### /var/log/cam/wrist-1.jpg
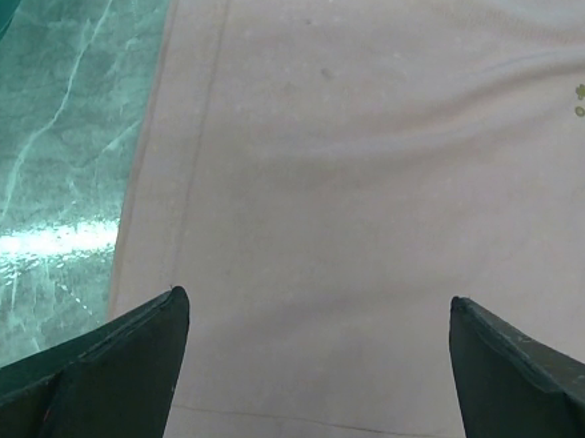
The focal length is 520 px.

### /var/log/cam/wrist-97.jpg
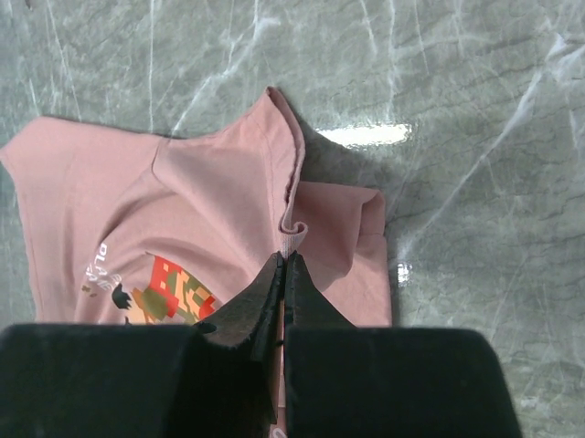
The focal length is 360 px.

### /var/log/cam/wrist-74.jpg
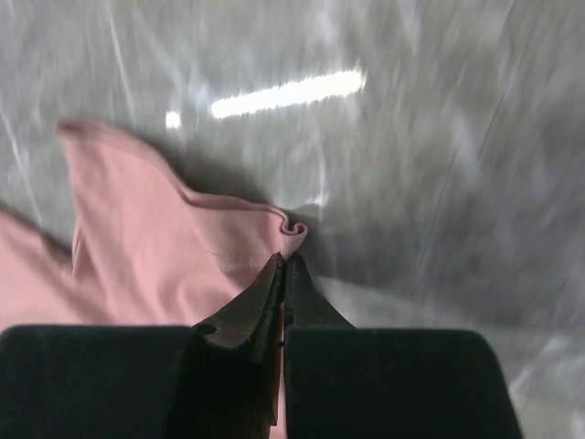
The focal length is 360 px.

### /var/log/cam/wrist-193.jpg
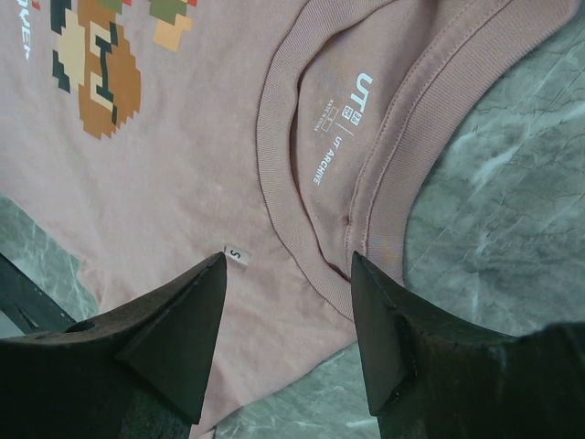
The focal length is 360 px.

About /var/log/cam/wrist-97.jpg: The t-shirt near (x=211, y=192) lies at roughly 27.1 centimetres from the camera.
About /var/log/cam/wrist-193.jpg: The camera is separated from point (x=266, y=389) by 25.8 centimetres.
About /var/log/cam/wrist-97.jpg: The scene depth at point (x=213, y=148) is 27.6 centimetres.
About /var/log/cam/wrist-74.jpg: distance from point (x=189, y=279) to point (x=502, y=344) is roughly 14.3 centimetres
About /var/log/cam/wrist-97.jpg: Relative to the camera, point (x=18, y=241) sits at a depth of 58.9 centimetres.
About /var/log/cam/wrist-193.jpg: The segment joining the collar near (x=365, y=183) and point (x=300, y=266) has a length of 6.7 centimetres.
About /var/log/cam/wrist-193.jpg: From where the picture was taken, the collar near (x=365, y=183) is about 16.3 centimetres away.
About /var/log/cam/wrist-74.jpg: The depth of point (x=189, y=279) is 18.6 centimetres.
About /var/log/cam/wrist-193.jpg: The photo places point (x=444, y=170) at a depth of 15.4 centimetres.
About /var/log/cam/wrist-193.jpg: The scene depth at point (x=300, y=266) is 20.6 centimetres.
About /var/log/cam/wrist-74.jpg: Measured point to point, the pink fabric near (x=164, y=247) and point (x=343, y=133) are 11.5 centimetres apart.
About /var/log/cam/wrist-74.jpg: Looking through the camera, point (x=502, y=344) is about 12.5 centimetres away.
